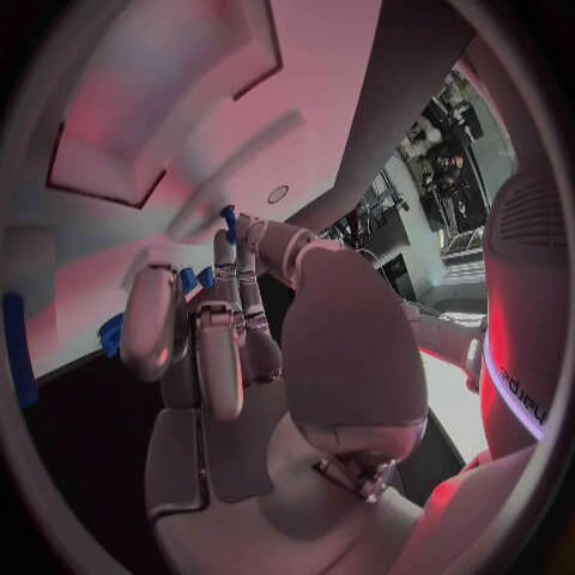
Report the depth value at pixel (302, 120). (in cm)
8.0

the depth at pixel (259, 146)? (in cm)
8.0

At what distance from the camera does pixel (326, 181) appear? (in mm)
192

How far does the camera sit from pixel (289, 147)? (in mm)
96

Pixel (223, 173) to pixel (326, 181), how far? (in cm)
15.5

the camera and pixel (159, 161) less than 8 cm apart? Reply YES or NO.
YES.

